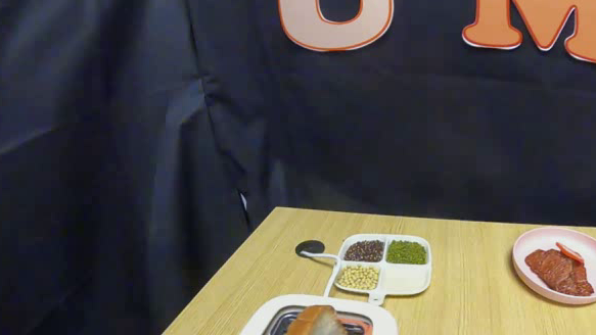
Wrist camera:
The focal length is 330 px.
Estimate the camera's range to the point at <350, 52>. Depth: 0.735m.
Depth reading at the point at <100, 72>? Roughly 0.693m.
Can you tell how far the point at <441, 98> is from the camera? That's 0.670m.
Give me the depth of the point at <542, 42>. Roughly 0.499m from the viewpoint.
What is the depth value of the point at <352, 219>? Around 0.685m.
